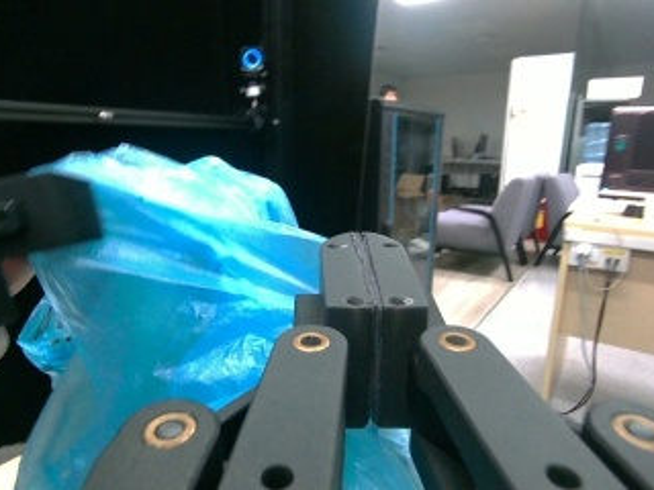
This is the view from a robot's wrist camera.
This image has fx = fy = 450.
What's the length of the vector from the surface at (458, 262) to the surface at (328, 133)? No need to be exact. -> 254 centimeters
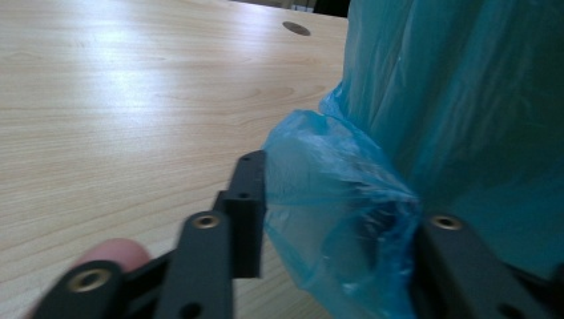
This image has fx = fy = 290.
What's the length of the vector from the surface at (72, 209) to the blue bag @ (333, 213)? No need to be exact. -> 14 centimeters
